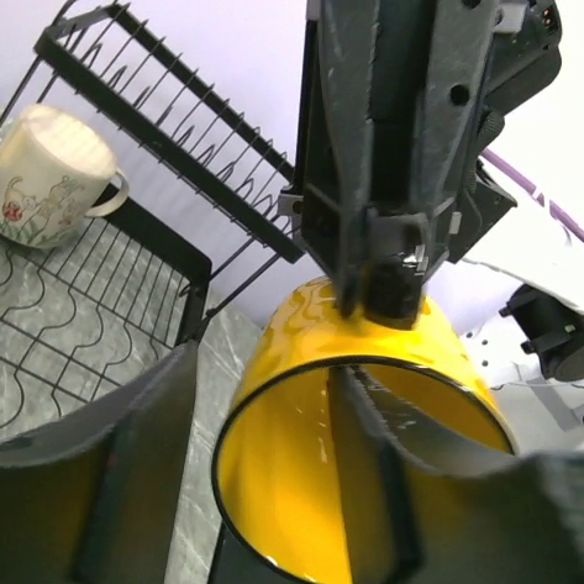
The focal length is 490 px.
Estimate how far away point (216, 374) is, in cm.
64.9
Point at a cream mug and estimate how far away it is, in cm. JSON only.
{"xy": [42, 179], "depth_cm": 46.1}
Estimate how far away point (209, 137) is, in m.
0.685
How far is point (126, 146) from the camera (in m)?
0.704
